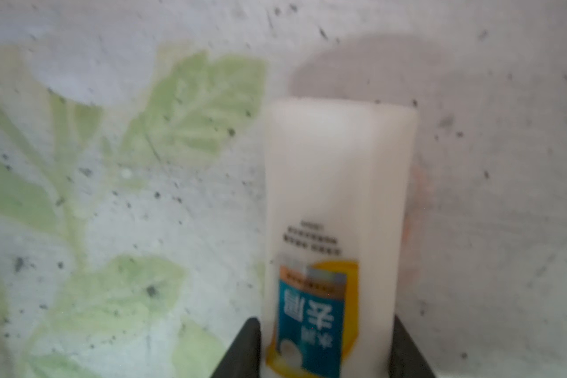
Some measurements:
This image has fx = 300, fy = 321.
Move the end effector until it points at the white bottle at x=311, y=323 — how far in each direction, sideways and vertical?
left by 0.2 centimeters; up by 2.3 centimeters

